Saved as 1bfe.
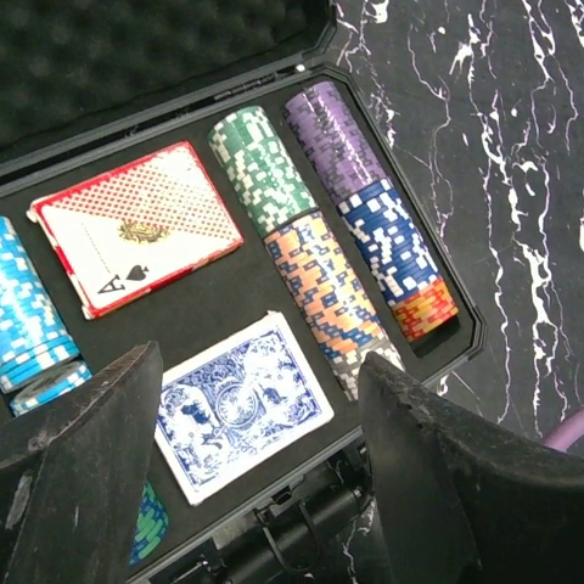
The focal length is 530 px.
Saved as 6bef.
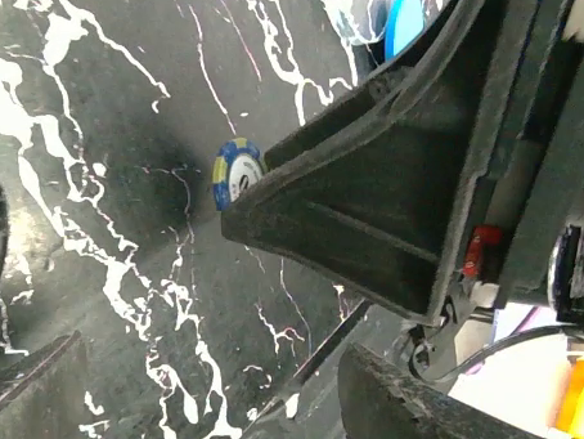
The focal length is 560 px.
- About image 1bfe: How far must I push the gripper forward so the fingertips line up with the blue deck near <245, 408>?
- ~5.0 centimeters
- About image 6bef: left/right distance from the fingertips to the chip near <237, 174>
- 1.0 centimeters right
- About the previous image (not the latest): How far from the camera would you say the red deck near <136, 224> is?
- ~27.4 centimeters
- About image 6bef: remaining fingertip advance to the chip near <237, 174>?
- ~8.3 centimeters
